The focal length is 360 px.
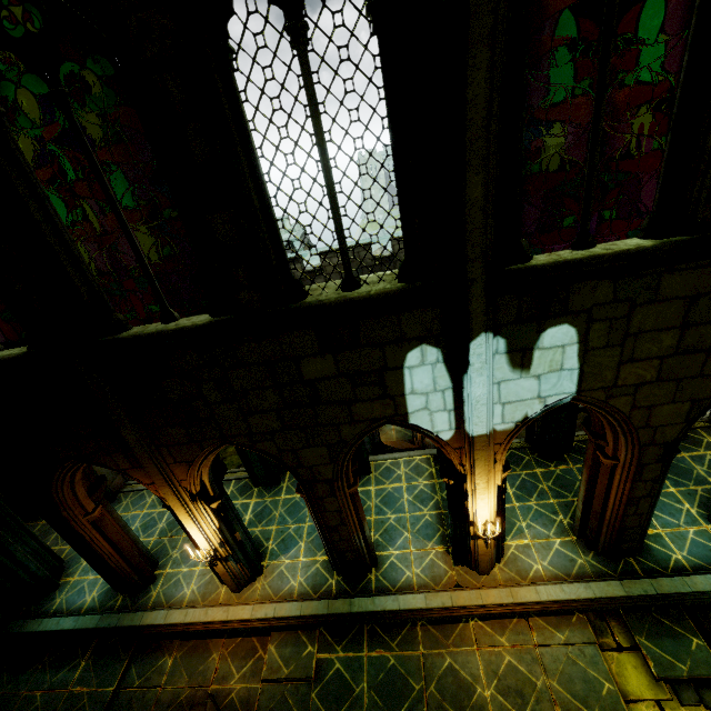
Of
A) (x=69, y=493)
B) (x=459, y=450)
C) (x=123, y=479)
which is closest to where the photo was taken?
(x=459, y=450)

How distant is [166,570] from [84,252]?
8791mm

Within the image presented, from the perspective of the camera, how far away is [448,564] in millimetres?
8422

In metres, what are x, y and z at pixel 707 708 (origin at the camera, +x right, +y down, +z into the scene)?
(5.94, 5.96, 6.01)

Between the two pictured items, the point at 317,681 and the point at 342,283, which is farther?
the point at 317,681

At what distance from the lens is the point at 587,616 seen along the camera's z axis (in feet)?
24.3

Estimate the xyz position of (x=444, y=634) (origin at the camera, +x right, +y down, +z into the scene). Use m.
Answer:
(1.88, 5.88, 7.48)

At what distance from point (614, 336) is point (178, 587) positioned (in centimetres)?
1125

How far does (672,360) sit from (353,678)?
8.21 m

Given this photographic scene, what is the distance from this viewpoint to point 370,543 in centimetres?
825

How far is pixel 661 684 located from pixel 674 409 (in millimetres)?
5004

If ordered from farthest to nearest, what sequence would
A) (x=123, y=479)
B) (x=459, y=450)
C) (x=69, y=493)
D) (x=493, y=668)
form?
(x=123, y=479), (x=69, y=493), (x=493, y=668), (x=459, y=450)

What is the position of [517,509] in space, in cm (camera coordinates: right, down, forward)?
(421, 401, 927)

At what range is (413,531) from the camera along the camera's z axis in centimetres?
929

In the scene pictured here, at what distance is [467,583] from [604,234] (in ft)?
24.7

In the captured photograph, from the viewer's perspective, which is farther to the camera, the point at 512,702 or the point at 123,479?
the point at 123,479

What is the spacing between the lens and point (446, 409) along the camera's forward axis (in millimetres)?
5891

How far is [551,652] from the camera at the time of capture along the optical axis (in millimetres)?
6852

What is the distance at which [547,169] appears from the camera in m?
53.2

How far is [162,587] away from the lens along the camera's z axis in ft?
30.6

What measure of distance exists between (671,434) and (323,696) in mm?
8092

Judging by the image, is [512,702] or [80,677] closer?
[512,702]

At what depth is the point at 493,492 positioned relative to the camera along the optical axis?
6.88 m
